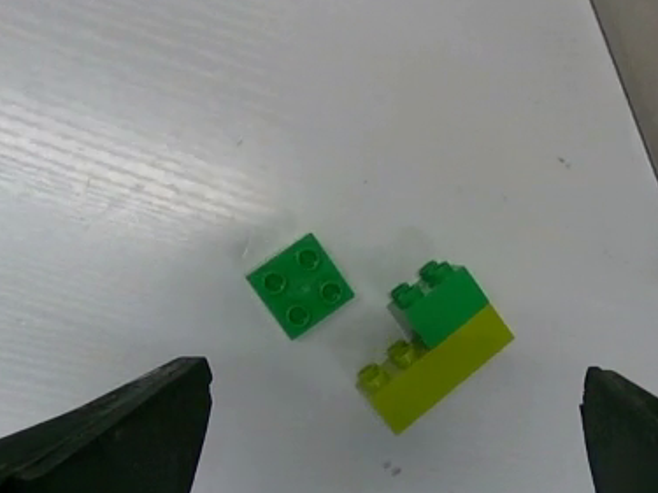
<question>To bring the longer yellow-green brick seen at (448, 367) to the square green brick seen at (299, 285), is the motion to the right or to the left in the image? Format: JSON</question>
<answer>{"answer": "left"}</answer>
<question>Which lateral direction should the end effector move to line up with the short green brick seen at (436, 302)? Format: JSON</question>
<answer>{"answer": "right"}</answer>
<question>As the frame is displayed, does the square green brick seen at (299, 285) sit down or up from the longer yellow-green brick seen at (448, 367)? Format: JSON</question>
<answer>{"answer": "up"}</answer>
